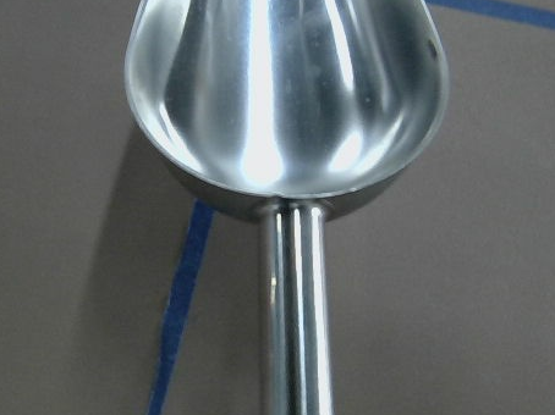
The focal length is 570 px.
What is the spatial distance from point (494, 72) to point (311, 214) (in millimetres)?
196

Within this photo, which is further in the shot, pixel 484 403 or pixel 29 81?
pixel 29 81

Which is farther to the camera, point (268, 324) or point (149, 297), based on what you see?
point (149, 297)

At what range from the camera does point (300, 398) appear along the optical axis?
11.0 cm

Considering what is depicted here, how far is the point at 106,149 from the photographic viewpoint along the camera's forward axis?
0.856 ft

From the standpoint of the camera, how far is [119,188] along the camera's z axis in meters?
0.26

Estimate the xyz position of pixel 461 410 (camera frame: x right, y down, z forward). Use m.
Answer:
(0.077, 0.085, 0.241)

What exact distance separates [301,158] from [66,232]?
0.13 metres

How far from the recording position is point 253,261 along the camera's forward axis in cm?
25.1

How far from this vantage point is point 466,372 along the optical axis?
0.804ft

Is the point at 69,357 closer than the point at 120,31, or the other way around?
the point at 69,357

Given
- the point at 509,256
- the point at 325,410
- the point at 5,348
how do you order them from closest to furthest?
the point at 325,410, the point at 5,348, the point at 509,256

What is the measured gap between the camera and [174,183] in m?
0.26

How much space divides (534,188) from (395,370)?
10.8 cm

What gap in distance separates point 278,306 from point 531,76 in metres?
0.22

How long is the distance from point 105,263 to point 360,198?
0.14 metres

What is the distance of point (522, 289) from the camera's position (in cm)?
25.6

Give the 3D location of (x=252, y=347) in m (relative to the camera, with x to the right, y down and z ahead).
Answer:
(-0.011, 0.060, 0.242)

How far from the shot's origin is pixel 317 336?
116 millimetres

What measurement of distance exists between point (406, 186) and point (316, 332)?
0.16m

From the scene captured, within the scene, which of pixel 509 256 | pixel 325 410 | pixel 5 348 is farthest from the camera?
pixel 509 256

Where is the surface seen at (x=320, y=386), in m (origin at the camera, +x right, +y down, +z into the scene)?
(0.009, 0.035, 0.113)

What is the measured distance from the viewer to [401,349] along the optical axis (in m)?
0.25
